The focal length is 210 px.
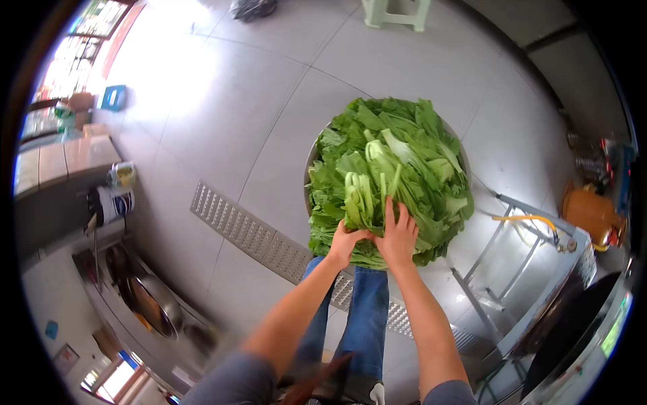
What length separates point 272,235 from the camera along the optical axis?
1074 mm

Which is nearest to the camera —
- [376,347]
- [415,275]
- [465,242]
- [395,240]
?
[415,275]

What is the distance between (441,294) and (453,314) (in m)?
0.307

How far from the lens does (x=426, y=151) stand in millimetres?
599

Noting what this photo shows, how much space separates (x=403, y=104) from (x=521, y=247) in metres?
1.299

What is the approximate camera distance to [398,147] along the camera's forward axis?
57.2 cm

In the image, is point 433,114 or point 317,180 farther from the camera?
point 433,114

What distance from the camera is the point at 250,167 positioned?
1.019 m

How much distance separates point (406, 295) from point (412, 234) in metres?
0.137

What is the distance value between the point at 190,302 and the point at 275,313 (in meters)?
1.520

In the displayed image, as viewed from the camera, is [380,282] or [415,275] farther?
[380,282]

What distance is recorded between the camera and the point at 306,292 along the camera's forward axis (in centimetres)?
36.7

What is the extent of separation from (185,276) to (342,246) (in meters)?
1.427

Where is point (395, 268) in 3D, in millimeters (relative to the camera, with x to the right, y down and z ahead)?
(143, 127, 415)

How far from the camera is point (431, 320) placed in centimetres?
31.5

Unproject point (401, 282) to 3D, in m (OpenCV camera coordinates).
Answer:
(0.152, 0.155, 0.395)

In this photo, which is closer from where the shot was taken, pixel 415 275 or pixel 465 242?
pixel 415 275

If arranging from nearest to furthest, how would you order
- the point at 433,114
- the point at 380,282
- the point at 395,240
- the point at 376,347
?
the point at 395,240 < the point at 376,347 < the point at 433,114 < the point at 380,282

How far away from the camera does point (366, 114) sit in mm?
580

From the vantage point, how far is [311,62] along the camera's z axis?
827 mm

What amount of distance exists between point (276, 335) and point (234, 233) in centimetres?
96.9

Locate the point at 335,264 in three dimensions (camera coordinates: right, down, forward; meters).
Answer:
(0.012, 0.117, 0.428)

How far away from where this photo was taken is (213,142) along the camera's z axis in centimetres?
101.4
